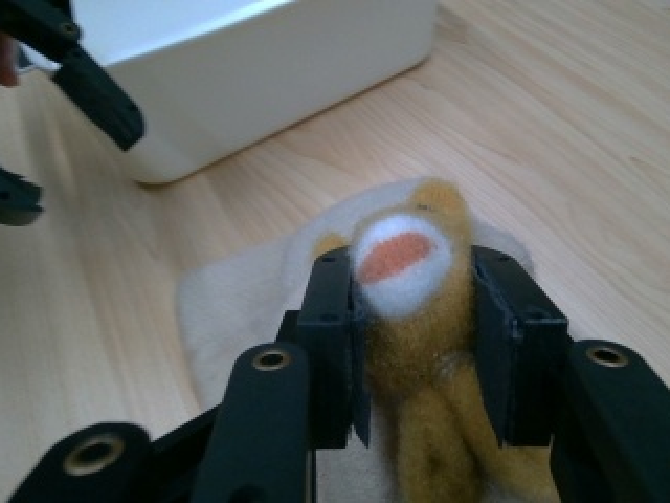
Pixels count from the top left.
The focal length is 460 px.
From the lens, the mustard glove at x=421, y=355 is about 88 mm away.
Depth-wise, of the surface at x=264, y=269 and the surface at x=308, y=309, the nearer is the surface at x=308, y=309.
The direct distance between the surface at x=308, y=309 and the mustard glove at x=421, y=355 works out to 26 mm.
